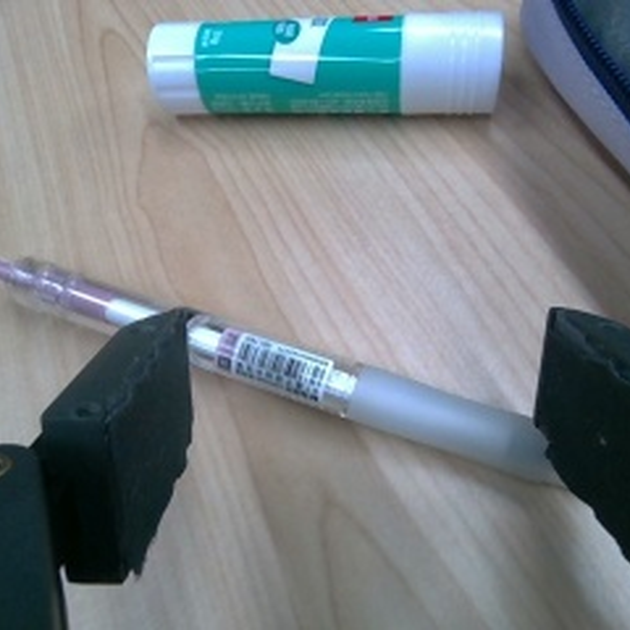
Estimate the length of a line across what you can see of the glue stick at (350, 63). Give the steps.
Physical span ≈ 9.4 cm
Edges: (148, 63), (500, 63)
Apparent span = 500 - 148 = 352 px
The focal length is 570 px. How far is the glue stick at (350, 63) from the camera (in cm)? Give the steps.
Distance = focal length * physical span / apparent span = 570 * 9.4 / 352 = 15.2 cm
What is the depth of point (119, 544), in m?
0.07
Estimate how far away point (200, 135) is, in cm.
17.1
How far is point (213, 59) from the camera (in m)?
0.15
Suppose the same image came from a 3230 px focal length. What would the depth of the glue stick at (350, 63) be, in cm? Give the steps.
Distance = focal length * physical span / apparent span = 3230 * 9.4 / 352 = 86.3 cm
